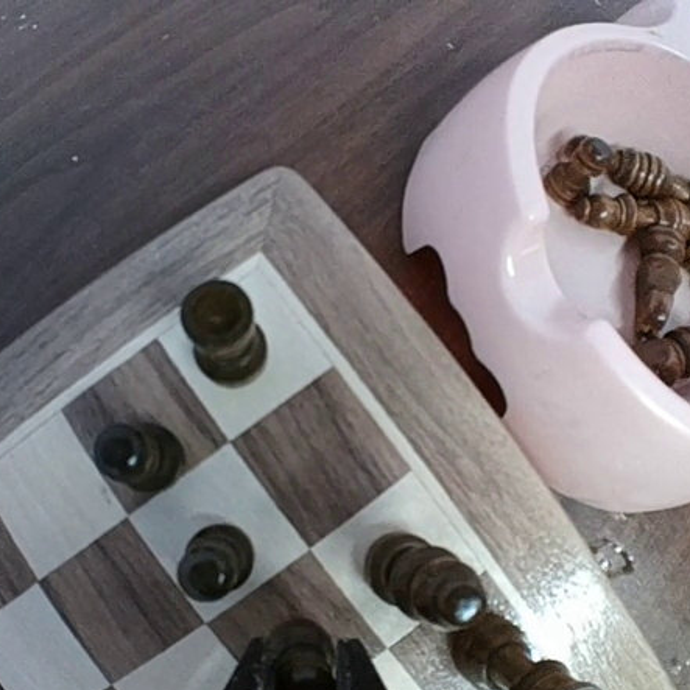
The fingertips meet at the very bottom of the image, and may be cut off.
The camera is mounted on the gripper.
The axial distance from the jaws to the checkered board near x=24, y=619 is 0.5 inches.
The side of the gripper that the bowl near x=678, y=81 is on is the right.
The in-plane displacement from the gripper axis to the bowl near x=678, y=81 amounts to 4.9 inches right and 5.1 inches up.
